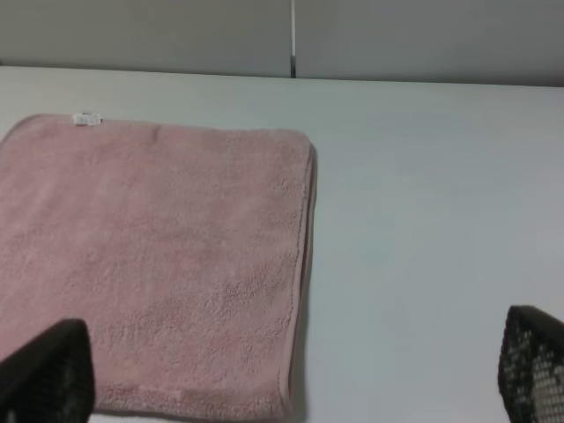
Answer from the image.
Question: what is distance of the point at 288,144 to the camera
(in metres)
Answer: Roughly 0.574 metres.

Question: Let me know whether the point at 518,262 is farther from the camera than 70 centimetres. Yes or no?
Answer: No

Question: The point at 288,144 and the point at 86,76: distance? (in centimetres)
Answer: About 30.0 centimetres.

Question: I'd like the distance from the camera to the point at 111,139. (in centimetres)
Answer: That's 58.5 centimetres.

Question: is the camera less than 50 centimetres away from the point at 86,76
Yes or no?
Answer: No

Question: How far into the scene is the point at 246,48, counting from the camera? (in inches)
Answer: The camera is 26.6 inches from the point at 246,48.

